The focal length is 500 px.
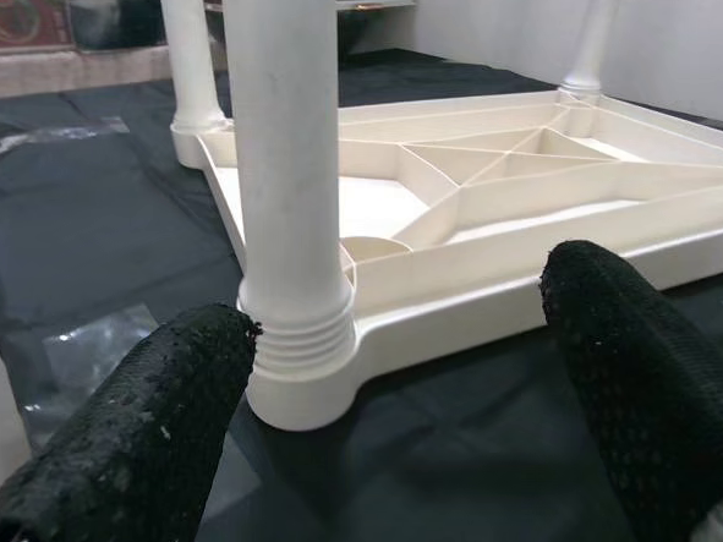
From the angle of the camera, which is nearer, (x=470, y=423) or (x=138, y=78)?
(x=470, y=423)

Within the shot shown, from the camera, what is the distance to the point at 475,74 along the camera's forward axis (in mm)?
889

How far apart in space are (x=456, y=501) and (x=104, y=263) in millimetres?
300

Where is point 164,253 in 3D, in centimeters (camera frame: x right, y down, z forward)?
(-14.9, -1.3, 38.2)

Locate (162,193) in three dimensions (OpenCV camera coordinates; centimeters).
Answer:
(-18.4, -7.2, 46.6)

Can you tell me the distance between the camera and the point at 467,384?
262 millimetres

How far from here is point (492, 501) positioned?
0.696 ft

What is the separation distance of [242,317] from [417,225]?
0.23 meters

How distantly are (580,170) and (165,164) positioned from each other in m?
0.40

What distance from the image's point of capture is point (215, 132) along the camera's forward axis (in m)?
0.48

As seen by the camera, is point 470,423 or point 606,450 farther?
point 470,423

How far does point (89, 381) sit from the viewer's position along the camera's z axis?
0.28m

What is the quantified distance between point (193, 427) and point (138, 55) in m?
1.23

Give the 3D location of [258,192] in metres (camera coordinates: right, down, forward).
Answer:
(-0.036, -0.028, 0.177)

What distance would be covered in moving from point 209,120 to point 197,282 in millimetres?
204

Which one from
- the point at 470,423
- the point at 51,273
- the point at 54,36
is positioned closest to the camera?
the point at 470,423

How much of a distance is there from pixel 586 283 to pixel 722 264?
12.68 inches

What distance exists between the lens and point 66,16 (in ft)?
3.35

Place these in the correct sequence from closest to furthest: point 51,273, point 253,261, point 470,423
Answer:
point 253,261, point 470,423, point 51,273

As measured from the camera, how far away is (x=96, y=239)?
40.1cm

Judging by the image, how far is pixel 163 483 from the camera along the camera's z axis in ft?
0.21

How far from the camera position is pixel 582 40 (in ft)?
1.97
